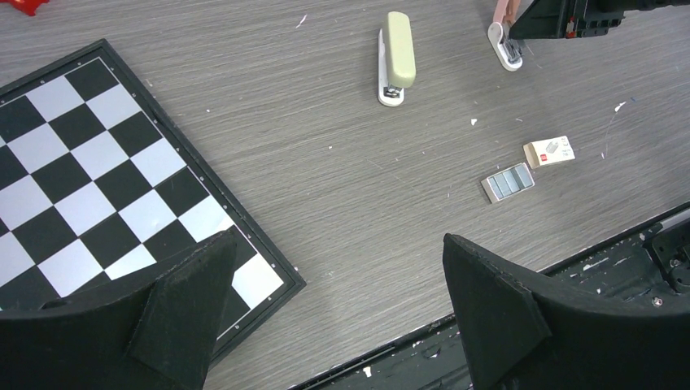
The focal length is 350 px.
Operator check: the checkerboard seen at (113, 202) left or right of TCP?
Left
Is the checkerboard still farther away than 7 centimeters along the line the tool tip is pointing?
Yes
